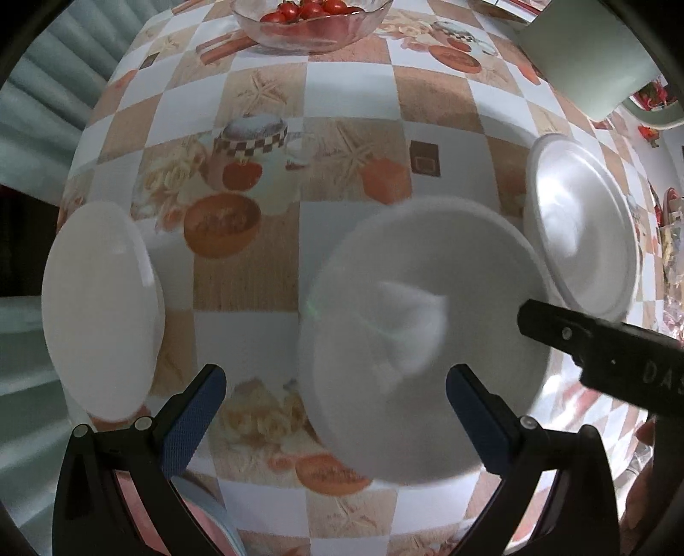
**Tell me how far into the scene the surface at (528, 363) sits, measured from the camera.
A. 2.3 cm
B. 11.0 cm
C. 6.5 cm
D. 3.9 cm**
B. 11.0 cm

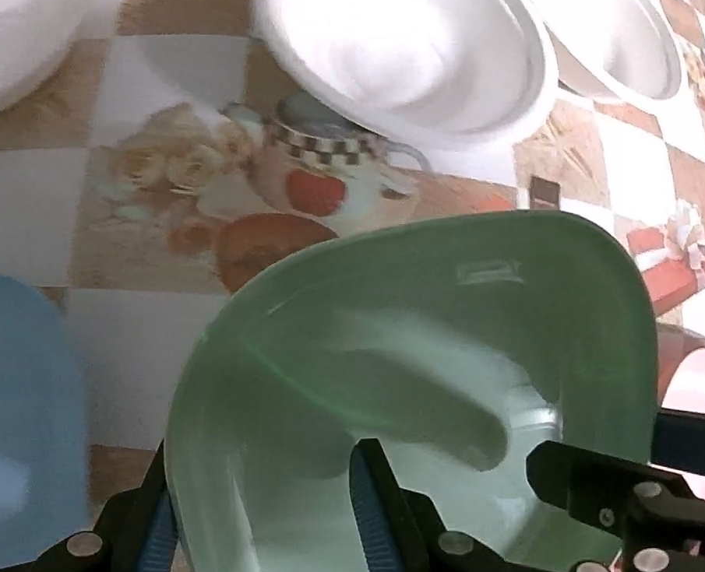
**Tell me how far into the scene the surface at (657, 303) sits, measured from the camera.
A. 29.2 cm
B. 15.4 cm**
A. 29.2 cm

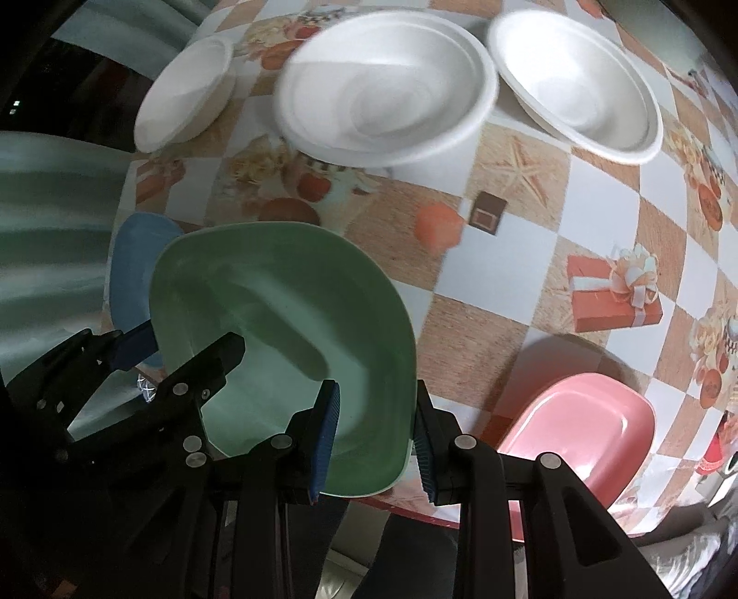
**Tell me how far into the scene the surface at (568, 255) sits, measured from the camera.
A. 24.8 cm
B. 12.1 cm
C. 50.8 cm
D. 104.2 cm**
B. 12.1 cm

